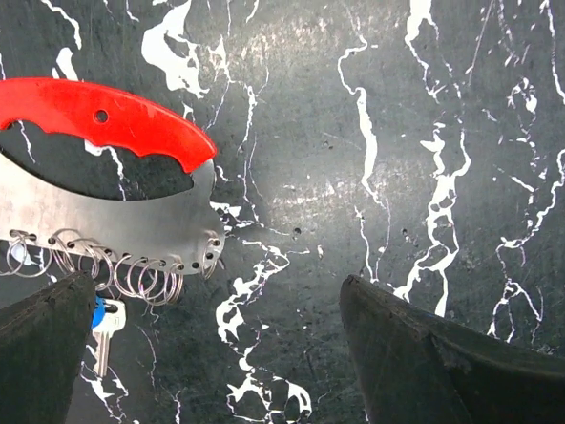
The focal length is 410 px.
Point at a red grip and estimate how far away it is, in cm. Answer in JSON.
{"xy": [88, 110], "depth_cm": 20.2}
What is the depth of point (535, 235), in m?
0.25
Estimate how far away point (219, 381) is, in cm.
25.9
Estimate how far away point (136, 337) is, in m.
0.25
